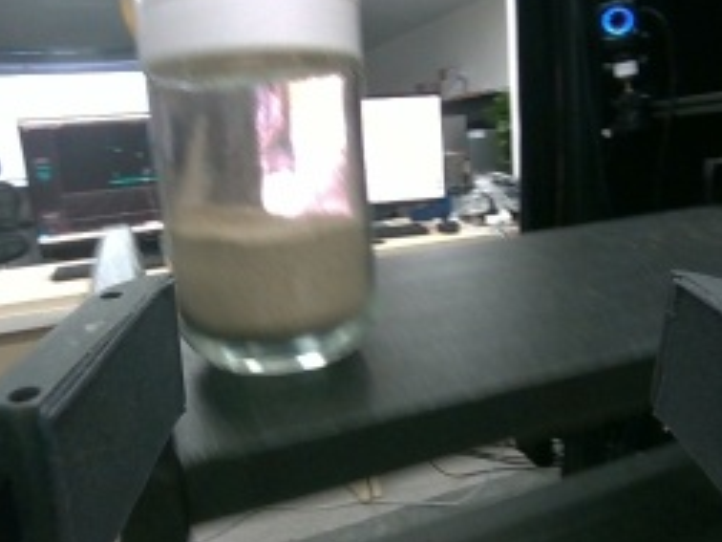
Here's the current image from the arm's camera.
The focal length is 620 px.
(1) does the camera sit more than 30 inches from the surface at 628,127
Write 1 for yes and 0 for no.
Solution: 1
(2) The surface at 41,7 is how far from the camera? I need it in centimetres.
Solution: 433.0 centimetres
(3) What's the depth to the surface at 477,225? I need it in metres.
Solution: 1.858 metres
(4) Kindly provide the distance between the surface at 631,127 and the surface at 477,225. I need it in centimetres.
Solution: 64.0 centimetres
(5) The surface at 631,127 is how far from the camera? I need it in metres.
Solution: 1.277 metres
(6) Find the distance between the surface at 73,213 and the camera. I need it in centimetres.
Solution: 163.1 centimetres
